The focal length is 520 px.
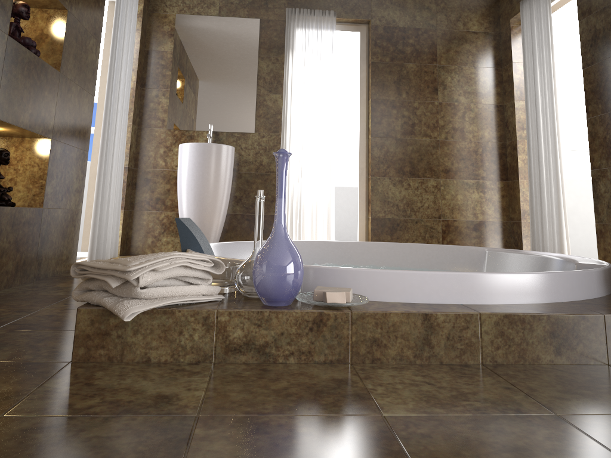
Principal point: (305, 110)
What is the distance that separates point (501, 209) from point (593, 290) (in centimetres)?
314

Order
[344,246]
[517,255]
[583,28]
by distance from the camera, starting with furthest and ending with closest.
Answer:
[583,28] > [344,246] > [517,255]

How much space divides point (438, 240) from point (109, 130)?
289cm

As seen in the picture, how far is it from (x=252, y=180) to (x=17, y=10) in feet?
8.13

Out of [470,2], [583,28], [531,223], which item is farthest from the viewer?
[470,2]

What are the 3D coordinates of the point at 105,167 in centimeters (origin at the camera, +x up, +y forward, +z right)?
(-38, 342, -133)

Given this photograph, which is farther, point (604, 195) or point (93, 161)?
point (93, 161)

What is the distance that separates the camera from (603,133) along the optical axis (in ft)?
11.2

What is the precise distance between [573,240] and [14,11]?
434 cm

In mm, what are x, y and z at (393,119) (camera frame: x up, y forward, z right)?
(-84, 4724, 806)

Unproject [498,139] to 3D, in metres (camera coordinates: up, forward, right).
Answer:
(-0.27, 4.77, 1.79)

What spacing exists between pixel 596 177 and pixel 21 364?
347cm

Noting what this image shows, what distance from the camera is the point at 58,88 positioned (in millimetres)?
2750

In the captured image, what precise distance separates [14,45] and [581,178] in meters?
4.25

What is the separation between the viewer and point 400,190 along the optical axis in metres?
4.60

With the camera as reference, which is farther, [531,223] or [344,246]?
[531,223]

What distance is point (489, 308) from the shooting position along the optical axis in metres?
1.39

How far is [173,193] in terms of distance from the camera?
4.42m

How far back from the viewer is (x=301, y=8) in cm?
486

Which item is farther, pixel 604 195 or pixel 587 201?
pixel 587 201

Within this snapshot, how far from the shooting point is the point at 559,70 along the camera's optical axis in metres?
4.58

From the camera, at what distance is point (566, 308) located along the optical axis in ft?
4.68

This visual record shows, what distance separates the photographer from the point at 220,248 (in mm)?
2596
